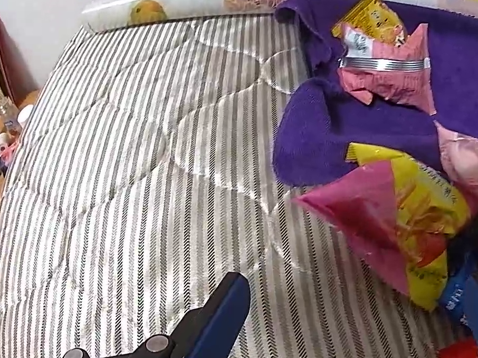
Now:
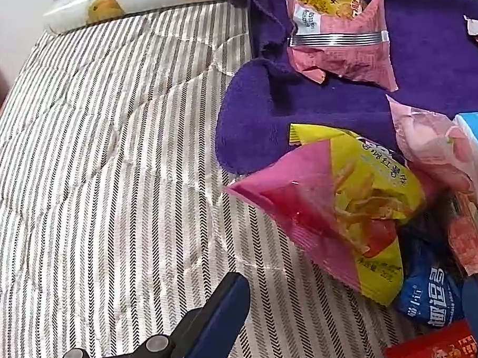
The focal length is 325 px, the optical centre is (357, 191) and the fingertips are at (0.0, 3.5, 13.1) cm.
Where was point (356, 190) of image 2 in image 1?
[415, 207]
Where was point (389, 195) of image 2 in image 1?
[443, 212]
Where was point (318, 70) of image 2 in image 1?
[366, 91]
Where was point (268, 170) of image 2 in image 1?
[333, 185]
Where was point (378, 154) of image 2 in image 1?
[433, 175]
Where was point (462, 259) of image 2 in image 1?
out of view
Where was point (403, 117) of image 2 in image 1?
[448, 142]
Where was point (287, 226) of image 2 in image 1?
[349, 237]
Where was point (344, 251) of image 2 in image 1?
[398, 261]
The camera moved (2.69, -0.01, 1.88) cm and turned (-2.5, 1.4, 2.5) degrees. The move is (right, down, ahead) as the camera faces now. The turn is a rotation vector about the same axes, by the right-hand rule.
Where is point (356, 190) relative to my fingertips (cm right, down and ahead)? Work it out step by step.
Match in image 1: (415, 207)
Lens distortion: small
Without the rotation = (415, 207) rotated by (2.5, -1.4, -2.5) degrees = (407, 190)
Parallax in x = 407 - 356 = 51 px
Pixels from centre = 407 - 357 = 50 px
Depth = (focal length * move right - pixels from centre * move ahead) / parallax = (325 * 2.69 - 50 * 1.88) / 51 = (874.25 - 94) / 51 = 780.25 / 51 = 15.3 cm
Right of the camera = (x - centre x) * depth / focal length = (356 - 357) * 15.3 / 325 = 0.0 cm
Down from the camera = (y - centre y) * depth / focal length = (190 - 191) * 15.3 / 325 = 0.0 cm
From the fingertips = (right, down, depth) - fingertips = (0.0, 0.0, 15.3) - (0.0, 3.5, 13.1) = (0.0, -3.5, 2.2) cm
Between the fingers? no
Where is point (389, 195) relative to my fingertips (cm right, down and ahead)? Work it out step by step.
Match in image 1: (443, 212)
Lens distortion: small
Without the rotation = (443, 212) rotated by (2.5, -1.4, -2.5) degrees = (435, 194)
Parallax in x = 435 - 389 = 46 px
Pixels from centre = 435 - 357 = 78 px
Depth = (focal length * move right - pixels from centre * move ahead) / parallax = (325 * 2.69 - 78 * 1.88) / 46 = (874.25 - 146.64) / 46 = 727.61 / 46 = 15.8 cm
Right of the camera = (x - centre x) * depth / focal length = (389 - 357) * 15.8 / 325 = 1.6 cm
Down from the camera = (y - centre y) * depth / focal length = (195 - 191) * 15.8 / 325 = 0.2 cm
From the fingertips = (right, down, depth) - fingertips = (1.6, 0.2, 15.8) - (0.0, 3.5, 13.1) = (1.6, -3.3, 2.7) cm
Between the fingers? no
